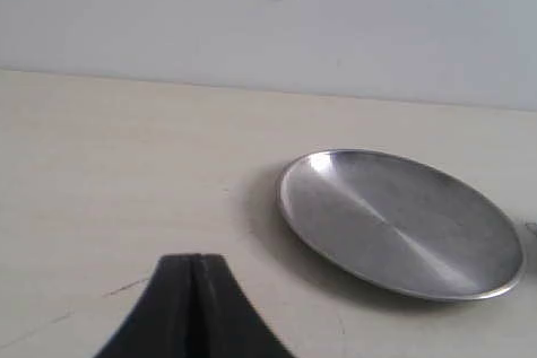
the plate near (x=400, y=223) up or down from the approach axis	down
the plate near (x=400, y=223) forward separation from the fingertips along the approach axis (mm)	323
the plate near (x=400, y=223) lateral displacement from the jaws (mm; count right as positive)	+178
